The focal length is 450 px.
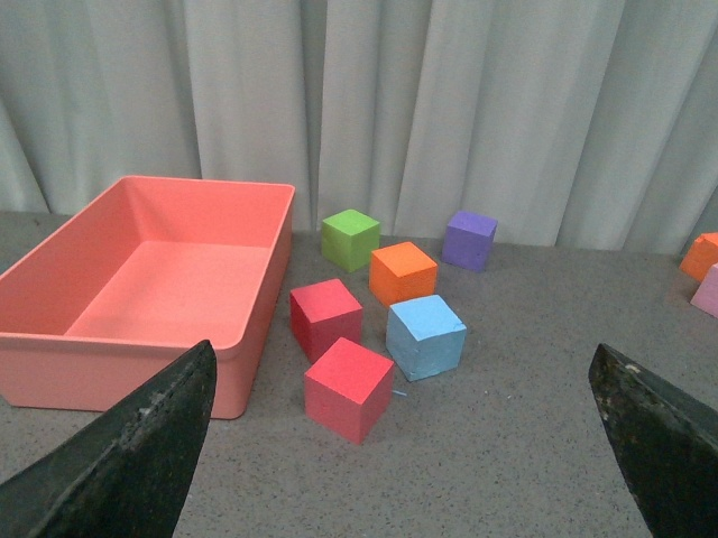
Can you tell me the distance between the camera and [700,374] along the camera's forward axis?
503 mm

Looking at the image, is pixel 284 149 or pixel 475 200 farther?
pixel 475 200

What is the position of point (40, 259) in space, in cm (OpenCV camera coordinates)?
(-32.6, -1.7, 45.5)

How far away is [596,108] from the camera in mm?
636

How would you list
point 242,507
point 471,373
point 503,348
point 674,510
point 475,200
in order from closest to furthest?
point 674,510 < point 242,507 < point 471,373 < point 503,348 < point 475,200

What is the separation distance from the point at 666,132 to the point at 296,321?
57.3 cm

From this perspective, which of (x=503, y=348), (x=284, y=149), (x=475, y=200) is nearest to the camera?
(x=503, y=348)

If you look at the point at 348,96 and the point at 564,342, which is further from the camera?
the point at 348,96

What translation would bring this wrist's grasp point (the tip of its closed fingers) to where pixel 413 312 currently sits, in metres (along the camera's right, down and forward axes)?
(0.047, 0.020, 0.366)

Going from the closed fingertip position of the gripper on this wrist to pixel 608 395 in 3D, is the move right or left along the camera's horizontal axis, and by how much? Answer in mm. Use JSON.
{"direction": "right", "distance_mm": 42}

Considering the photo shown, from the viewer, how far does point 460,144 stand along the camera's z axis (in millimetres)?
648

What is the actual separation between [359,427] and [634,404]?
1.060 ft

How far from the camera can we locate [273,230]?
0.661m

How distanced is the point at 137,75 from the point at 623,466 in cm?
70.2

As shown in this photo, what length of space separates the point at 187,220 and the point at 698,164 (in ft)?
2.496

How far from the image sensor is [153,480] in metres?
0.075

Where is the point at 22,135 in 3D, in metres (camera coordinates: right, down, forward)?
(-0.515, -0.216, 0.681)

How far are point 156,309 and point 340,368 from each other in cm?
27.4

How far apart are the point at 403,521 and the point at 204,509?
0.508 ft

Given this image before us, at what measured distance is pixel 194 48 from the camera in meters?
0.596

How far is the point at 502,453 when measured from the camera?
1.321 feet

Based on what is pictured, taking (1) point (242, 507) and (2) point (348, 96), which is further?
(2) point (348, 96)

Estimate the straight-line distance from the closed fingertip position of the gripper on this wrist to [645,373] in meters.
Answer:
0.048

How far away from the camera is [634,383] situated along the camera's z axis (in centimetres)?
8.5

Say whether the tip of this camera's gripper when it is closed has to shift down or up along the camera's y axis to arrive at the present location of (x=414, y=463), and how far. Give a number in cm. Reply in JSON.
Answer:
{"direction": "down", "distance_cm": 14.6}

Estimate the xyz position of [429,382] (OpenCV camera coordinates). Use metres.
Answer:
(0.074, 0.113, 0.470)

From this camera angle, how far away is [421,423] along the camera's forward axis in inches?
16.76
